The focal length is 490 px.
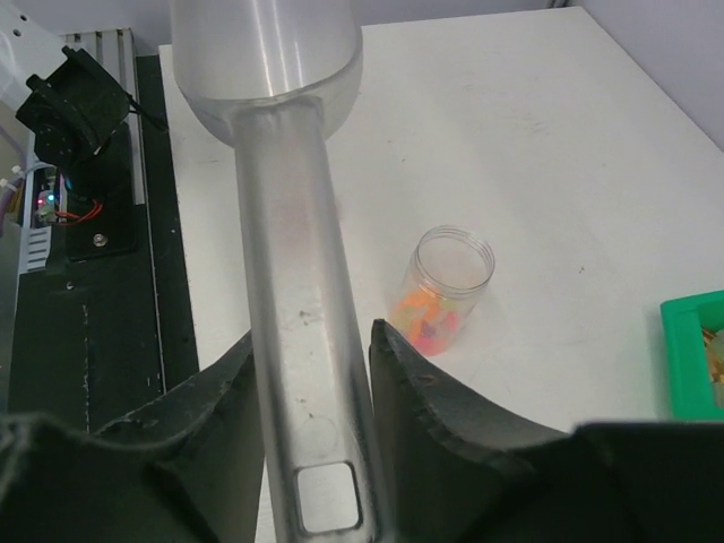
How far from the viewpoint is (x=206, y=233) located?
509 millimetres

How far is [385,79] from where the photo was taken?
0.688 m

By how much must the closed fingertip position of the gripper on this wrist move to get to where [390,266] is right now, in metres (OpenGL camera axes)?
(0.041, 0.024, -0.366)

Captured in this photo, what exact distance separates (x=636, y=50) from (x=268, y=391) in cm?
89.9

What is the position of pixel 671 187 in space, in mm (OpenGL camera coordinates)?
(384, 105, -634)

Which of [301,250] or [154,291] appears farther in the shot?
[154,291]

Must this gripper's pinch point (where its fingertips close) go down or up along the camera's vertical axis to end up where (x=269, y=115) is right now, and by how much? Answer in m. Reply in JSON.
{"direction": "up", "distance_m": 0.062}

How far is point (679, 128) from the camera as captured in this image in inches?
27.65

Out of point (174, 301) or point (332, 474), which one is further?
point (174, 301)

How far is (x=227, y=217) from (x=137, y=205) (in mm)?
103

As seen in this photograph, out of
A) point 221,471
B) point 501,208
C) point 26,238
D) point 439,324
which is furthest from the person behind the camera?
point 501,208

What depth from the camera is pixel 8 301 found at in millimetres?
443

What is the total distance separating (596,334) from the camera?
50.0cm

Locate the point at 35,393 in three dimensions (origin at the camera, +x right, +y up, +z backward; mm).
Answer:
(-281, -105, -397)

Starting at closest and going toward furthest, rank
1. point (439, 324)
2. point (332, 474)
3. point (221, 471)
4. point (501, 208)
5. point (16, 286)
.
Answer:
point (221, 471) < point (332, 474) < point (439, 324) < point (16, 286) < point (501, 208)

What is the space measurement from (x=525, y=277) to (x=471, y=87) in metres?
0.316

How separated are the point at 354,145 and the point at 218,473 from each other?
1.866ft

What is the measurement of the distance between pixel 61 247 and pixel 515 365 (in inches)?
18.37

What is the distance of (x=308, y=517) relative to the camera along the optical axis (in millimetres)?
103

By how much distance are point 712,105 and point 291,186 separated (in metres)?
0.778

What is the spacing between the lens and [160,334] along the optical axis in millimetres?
443

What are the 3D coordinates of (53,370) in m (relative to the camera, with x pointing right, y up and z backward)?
(-0.273, -0.088, -0.411)

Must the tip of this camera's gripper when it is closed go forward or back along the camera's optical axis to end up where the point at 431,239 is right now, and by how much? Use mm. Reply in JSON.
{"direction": "forward", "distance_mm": 243}

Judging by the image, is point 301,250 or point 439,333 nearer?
point 301,250

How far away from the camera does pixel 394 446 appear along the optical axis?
0.297 ft

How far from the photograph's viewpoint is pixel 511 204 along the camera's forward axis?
0.584 metres

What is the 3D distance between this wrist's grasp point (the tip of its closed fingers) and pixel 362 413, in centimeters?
4.0
